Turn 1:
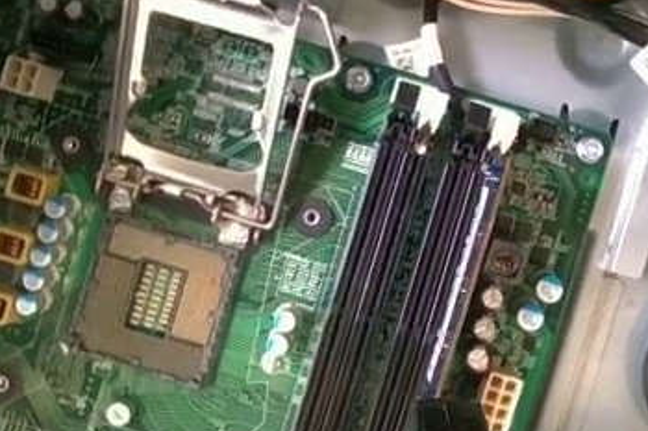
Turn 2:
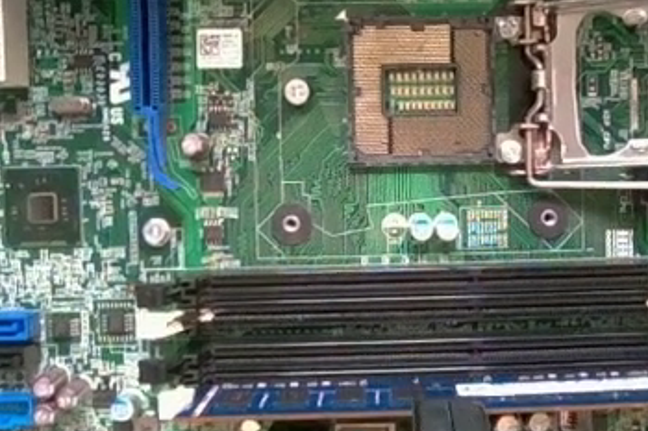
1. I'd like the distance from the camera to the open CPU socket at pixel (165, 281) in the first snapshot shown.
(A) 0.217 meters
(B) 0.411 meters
A
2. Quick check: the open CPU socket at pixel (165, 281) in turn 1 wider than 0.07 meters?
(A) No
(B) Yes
A
